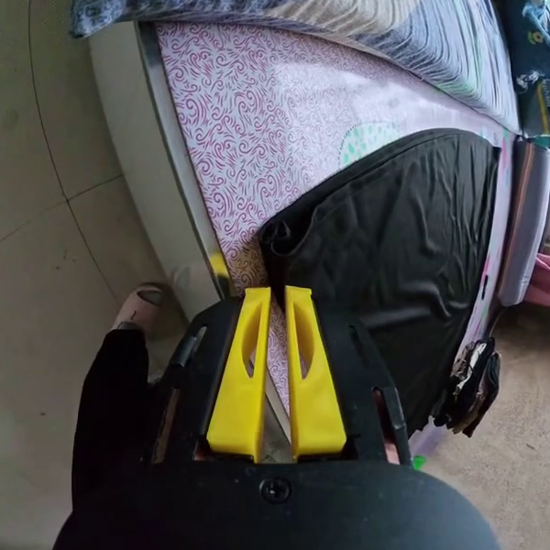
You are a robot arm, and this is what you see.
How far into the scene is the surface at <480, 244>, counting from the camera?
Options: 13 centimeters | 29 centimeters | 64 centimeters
64 centimeters
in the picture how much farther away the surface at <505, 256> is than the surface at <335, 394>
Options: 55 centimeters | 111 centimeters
111 centimeters
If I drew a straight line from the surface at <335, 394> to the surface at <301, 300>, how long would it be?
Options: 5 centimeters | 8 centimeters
5 centimeters
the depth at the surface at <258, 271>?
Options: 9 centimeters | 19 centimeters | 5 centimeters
19 centimeters
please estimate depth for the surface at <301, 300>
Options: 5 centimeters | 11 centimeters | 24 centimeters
11 centimeters
